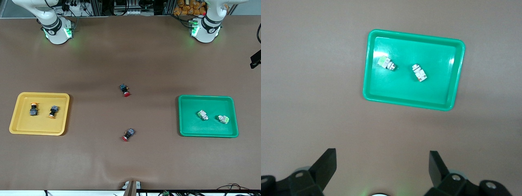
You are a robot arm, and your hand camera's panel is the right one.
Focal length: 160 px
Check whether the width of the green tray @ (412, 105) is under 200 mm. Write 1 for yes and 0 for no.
0
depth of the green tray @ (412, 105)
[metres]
Maybe 0.586 m.
